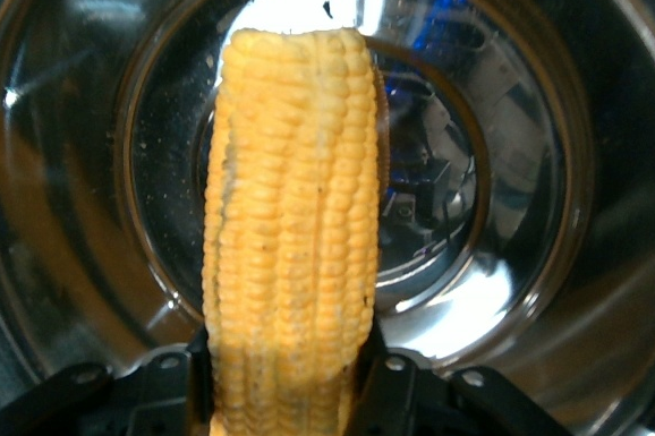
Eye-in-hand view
how far is the corn located at (289, 234) away from the gripper tips
A. 19.4 cm B. 6.4 cm C. 11.1 cm
B. 6.4 cm
